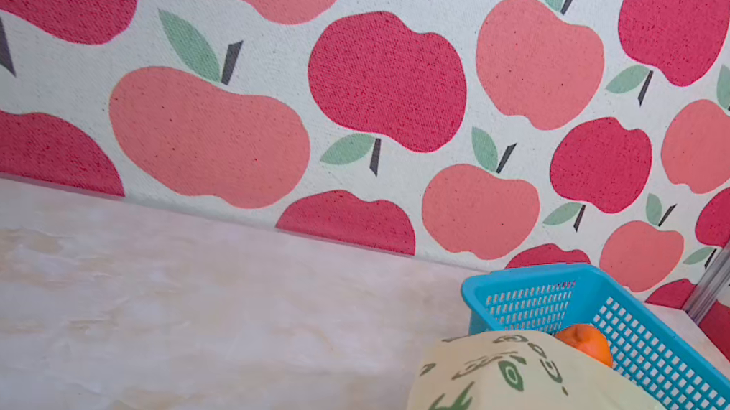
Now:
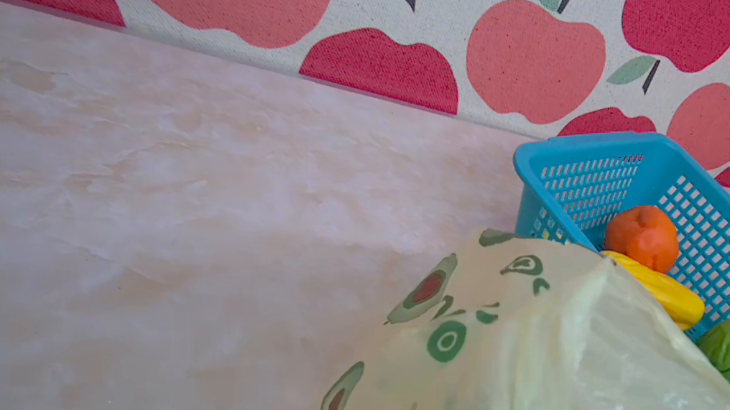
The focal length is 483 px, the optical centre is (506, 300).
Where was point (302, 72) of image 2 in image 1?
[279, 226]
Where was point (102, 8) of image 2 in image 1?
[107, 183]
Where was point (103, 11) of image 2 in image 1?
[107, 185]
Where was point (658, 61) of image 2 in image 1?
[584, 205]
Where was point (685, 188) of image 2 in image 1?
[613, 307]
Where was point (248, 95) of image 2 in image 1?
[230, 248]
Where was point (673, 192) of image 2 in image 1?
[604, 311]
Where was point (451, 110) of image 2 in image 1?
[409, 252]
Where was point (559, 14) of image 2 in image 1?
[498, 173]
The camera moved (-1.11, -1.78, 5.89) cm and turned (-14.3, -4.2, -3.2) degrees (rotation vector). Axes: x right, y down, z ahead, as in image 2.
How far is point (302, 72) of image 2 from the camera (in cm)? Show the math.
Match in image 1: (279, 226)
Lens distortion: small, but non-square pixels can throw off triangulation
Depth by eye ≈ 52.5 cm
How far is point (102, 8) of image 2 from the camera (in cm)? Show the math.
Match in image 1: (107, 183)
Lens distortion: small, but non-square pixels can throw off triangulation
Depth by eye ≈ 43.6 cm
